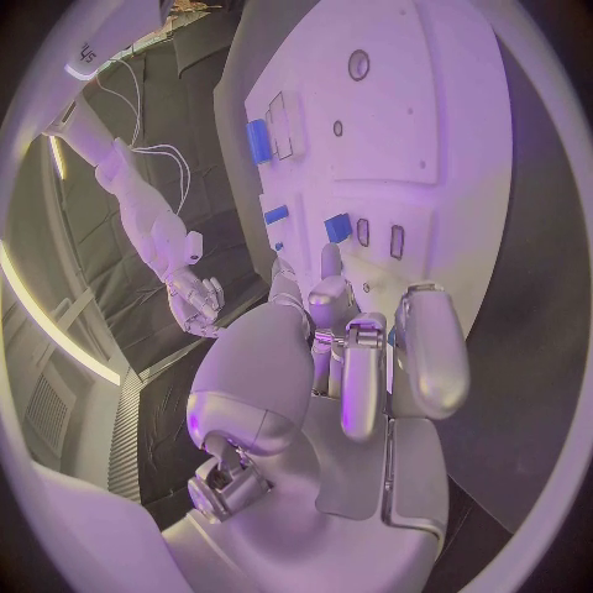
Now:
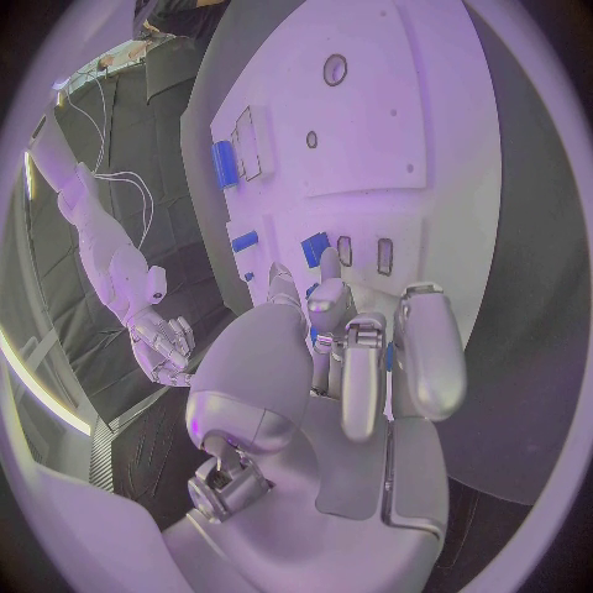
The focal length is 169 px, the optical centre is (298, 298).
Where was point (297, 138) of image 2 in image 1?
[325, 126]
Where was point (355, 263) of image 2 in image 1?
[371, 244]
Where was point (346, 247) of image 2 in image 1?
[364, 229]
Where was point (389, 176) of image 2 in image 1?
[403, 169]
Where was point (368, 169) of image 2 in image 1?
[385, 161]
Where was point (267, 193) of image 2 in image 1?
[298, 172]
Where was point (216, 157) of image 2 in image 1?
[251, 135]
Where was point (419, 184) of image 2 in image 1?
[430, 180]
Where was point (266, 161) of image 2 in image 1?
[297, 143]
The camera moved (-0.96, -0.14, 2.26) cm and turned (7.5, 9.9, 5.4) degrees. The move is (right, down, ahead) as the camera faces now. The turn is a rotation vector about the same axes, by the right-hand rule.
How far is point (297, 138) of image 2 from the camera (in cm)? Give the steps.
Match in image 1: (325, 126)
Lens distortion: too large to triangulate
Estimated depth ≈ 13.2 cm
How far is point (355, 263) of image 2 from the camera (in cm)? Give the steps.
Match in image 1: (371, 244)
Lens distortion: too large to triangulate
Estimated depth ≈ 14.2 cm
